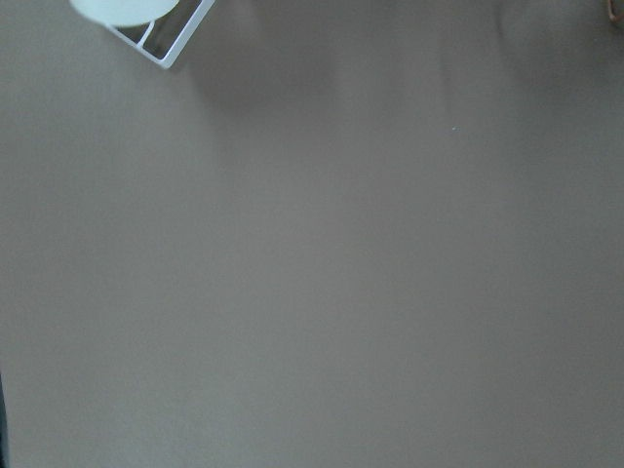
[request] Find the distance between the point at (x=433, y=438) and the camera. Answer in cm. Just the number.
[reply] 36.0
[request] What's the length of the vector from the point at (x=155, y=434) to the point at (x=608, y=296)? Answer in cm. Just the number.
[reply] 37.9
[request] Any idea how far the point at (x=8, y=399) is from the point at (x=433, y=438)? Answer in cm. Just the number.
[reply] 35.3
